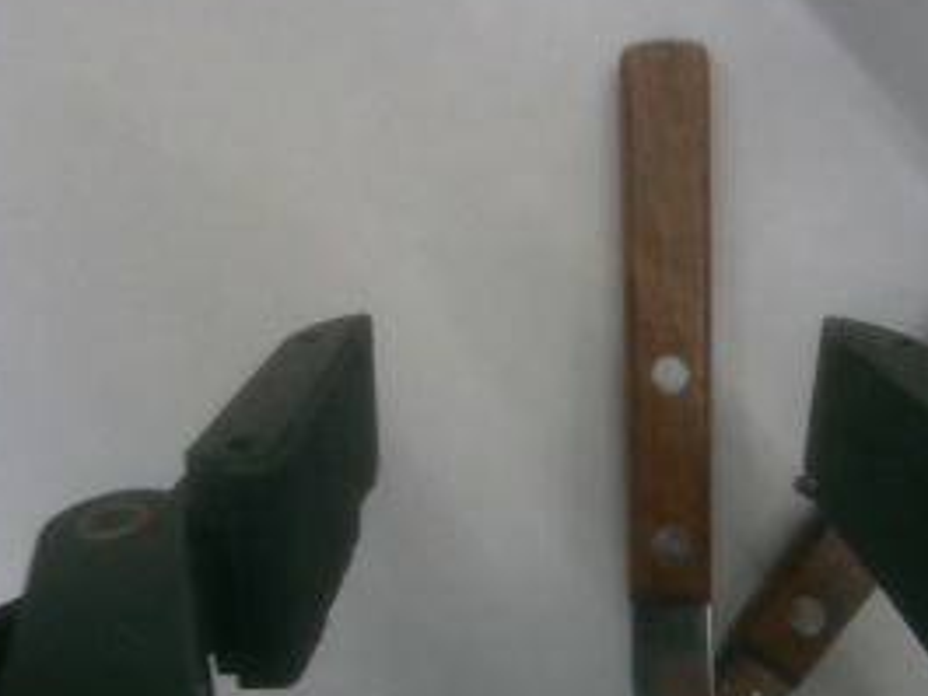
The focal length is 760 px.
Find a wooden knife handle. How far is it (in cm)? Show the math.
Location: (667, 64)
Edges: (665, 43), (665, 599)
Size in the image = 599 - 43 = 556 px
True size ~ 9.6 cm
Depth = focal length * true size / size in the image = 760 * 9.6 / 556 = 13.1 cm
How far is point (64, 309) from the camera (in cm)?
15.3
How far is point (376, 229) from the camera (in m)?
0.15
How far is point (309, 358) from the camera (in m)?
0.09
